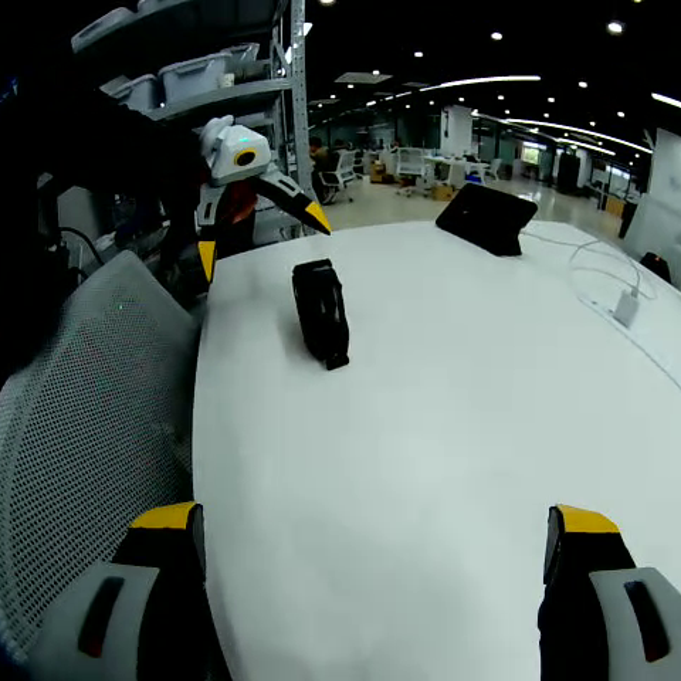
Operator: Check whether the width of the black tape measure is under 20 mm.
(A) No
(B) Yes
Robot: (A)
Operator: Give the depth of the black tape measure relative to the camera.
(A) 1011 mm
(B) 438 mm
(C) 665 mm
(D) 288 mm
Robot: (D)
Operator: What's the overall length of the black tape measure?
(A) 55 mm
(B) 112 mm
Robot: (B)
